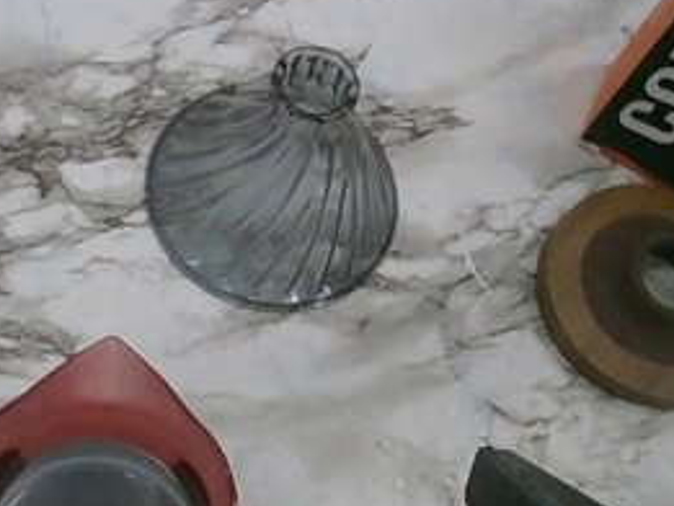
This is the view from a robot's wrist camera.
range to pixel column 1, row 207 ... 41 centimetres
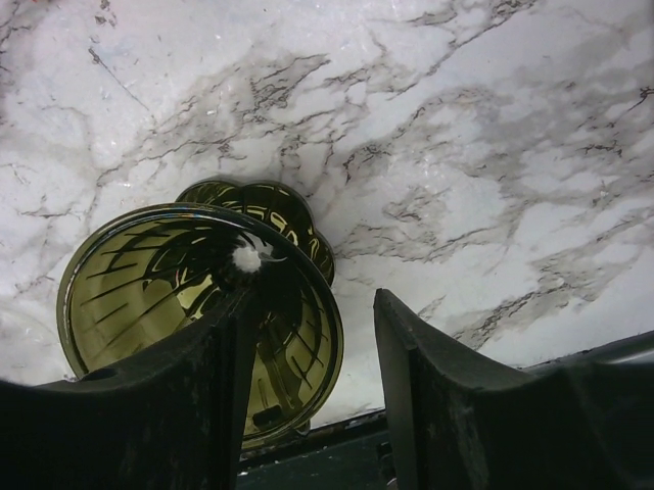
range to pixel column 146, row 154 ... 21 centimetres
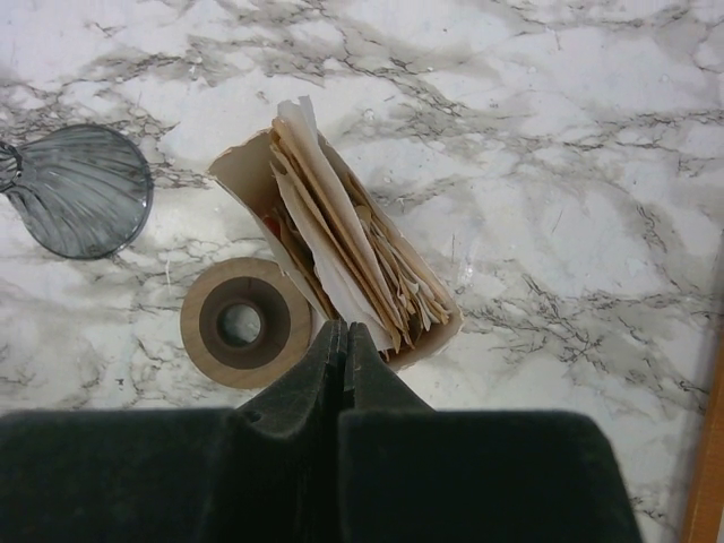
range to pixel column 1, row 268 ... 35 centimetres
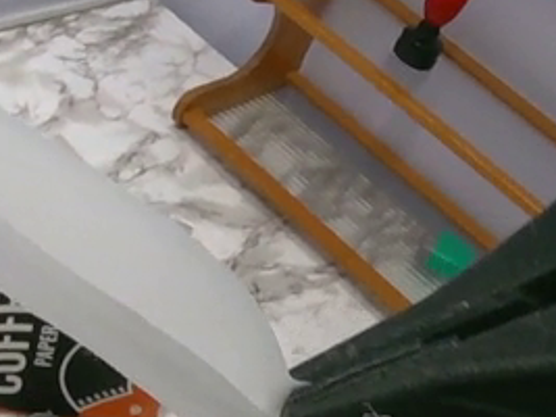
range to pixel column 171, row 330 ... 17 centimetres
